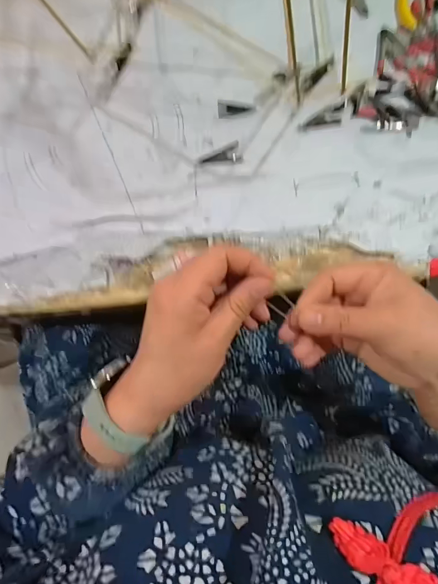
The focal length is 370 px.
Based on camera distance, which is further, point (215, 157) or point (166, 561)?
point (215, 157)

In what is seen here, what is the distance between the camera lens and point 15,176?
14.29 inches

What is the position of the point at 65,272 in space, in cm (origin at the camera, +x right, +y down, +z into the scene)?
(-14.2, -1.8, 34.4)

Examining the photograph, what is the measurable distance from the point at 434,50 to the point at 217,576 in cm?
45.9

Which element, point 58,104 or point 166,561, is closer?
point 166,561

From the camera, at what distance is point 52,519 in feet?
0.86

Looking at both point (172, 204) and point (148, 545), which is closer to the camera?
point (148, 545)

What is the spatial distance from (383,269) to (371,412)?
202mm

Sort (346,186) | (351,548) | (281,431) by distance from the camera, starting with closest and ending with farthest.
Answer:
(351,548) → (281,431) → (346,186)

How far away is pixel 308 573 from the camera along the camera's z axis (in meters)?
0.17

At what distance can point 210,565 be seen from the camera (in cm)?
19.3

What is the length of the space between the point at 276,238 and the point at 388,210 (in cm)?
10.4

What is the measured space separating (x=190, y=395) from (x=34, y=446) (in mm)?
118

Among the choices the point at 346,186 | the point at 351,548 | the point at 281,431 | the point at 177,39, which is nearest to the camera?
the point at 351,548

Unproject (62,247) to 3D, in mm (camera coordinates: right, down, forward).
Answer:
(-146, -42, 346)

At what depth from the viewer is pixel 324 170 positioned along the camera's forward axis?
13.60 inches

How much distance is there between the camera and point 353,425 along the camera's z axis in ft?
1.30

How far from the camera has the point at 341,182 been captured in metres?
0.34

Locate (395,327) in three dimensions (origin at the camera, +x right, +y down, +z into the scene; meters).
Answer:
(0.111, 0.022, 0.234)

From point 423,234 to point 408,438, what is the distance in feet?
0.58

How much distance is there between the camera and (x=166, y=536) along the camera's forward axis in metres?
0.21

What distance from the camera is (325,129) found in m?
0.35

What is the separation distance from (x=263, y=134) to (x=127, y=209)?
14.8cm
